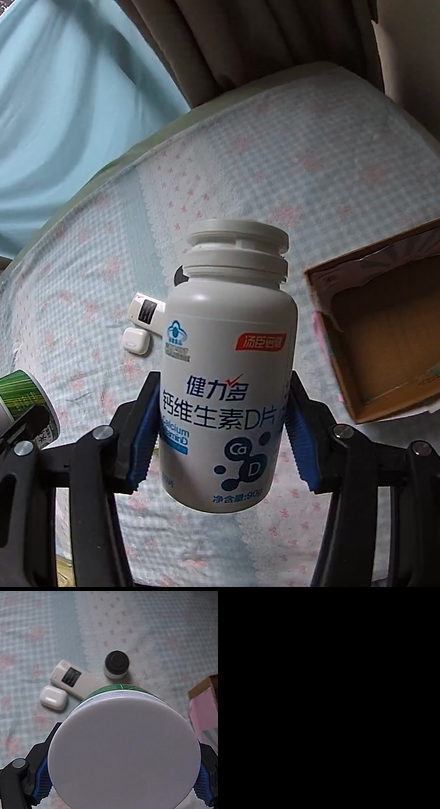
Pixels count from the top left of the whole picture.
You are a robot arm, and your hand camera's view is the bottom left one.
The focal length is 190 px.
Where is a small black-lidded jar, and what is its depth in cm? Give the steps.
Location: (117, 665)
Edges: (113, 679), (119, 651)
Size in pixels = √((119 - 113)² + (679 - 651)²) = 29 px
Physical size ≈ 5.9 cm
Distance from the camera = focal length · physical size / size in pixels = 190 · 5.9 / 29 = 38.7 cm
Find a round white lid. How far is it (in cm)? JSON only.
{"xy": [123, 760], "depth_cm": 7.1}
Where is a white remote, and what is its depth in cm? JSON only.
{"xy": [74, 679], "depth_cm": 37.3}
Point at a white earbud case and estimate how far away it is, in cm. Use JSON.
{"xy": [53, 699], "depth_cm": 34.9}
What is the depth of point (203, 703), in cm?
35.3
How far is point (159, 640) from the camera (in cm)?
46.2
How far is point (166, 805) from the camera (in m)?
0.072
